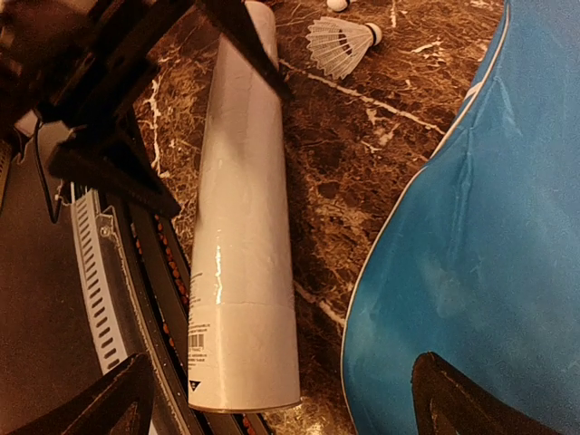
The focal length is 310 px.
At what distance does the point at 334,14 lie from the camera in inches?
13.48

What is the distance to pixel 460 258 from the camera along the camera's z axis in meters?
0.171

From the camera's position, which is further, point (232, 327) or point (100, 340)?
point (100, 340)

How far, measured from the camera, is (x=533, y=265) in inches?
5.94

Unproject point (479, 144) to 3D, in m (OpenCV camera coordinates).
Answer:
(0.144, -0.054, 0.191)

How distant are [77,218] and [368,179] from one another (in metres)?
0.329

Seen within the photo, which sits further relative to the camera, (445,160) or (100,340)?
(100,340)

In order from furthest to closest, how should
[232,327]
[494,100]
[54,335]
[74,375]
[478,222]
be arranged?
[54,335], [74,375], [494,100], [478,222], [232,327]

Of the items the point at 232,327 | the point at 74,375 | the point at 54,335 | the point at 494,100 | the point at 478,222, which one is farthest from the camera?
the point at 54,335

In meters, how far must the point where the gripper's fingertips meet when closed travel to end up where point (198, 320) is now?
0.075

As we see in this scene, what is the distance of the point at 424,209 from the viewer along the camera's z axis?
0.618ft

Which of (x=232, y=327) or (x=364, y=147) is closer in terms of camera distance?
(x=232, y=327)

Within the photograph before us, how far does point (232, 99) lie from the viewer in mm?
219

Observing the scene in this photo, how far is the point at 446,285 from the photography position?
0.552ft

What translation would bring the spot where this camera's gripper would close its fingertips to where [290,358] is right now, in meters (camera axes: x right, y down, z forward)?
(0.004, 0.024, 0.064)

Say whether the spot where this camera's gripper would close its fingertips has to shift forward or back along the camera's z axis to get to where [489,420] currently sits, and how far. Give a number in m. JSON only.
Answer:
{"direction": "back", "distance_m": 0.043}

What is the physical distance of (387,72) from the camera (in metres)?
0.271

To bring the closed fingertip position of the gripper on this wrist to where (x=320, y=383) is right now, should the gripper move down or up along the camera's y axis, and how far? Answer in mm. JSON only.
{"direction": "down", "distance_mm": 55}

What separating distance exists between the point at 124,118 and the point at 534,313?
1.576ft

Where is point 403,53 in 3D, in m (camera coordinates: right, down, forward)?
(0.128, -0.173, 0.277)

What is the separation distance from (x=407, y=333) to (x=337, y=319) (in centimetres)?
4.8

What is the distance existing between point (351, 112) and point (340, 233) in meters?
0.115

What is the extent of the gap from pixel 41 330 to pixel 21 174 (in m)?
0.367

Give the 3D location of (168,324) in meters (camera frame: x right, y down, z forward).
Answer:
(-0.092, 0.087, 0.231)

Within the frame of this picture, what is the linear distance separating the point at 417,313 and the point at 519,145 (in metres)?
0.150

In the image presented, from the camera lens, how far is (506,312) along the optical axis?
14.8 centimetres

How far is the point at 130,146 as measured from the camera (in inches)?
6.90
